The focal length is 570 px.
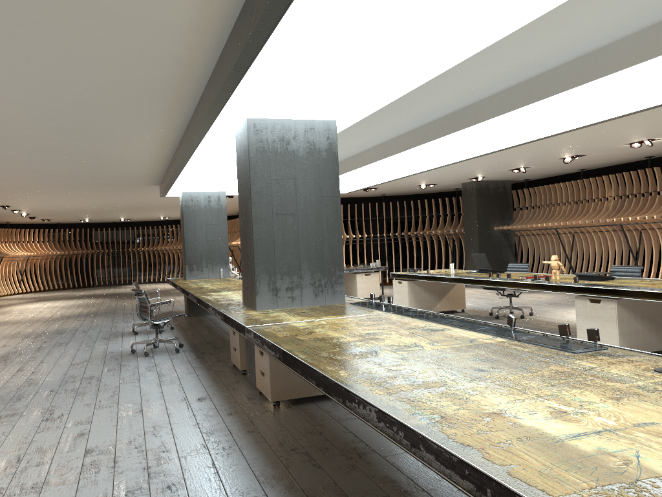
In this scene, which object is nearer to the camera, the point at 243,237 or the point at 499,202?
the point at 243,237

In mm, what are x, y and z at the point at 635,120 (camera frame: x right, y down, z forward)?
(4093, -1582, 7696)

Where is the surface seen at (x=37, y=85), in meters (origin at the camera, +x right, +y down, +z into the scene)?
(-2.47, -1.28, 4.82)

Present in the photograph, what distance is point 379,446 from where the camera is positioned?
3.71 meters

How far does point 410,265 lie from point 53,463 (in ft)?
63.0

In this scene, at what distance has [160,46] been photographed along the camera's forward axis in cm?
405

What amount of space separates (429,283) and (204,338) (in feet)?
12.8

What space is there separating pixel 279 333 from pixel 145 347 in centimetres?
415

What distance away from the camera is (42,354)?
7906 millimetres

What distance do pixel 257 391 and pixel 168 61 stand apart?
9.74 ft

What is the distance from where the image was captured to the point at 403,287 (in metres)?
9.92

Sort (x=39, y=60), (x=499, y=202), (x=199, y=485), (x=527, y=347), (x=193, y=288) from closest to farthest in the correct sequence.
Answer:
(x=527, y=347) → (x=199, y=485) → (x=39, y=60) → (x=193, y=288) → (x=499, y=202)

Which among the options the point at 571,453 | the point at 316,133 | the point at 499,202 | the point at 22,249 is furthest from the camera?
the point at 22,249

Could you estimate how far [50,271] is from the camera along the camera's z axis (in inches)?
1028

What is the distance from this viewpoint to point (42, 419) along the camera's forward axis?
15.5 feet

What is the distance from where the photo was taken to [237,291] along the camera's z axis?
786cm

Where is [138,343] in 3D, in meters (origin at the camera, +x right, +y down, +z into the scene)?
(-2.58, 1.41, 7.67)

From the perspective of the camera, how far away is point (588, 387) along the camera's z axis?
2.13 metres

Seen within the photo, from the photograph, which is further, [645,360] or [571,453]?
[645,360]

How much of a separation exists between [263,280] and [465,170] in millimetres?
8137

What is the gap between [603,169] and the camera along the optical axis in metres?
14.9

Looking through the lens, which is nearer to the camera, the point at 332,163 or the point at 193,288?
the point at 332,163

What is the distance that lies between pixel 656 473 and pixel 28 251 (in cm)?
2416
